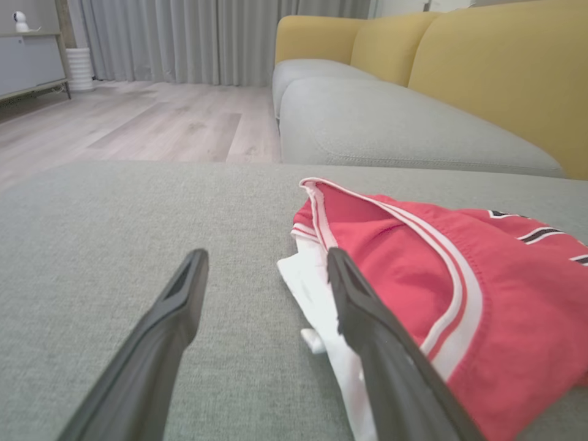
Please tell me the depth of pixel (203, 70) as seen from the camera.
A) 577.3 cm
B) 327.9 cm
B
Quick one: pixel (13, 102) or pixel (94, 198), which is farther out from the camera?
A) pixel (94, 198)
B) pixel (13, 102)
B
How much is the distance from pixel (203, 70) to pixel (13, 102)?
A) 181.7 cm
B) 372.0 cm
A
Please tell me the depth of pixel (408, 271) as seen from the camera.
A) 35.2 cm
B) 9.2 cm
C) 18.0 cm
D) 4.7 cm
C
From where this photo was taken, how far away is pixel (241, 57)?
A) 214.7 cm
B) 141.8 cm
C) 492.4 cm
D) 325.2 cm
D
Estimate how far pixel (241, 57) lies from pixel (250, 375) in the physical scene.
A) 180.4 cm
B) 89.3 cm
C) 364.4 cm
C
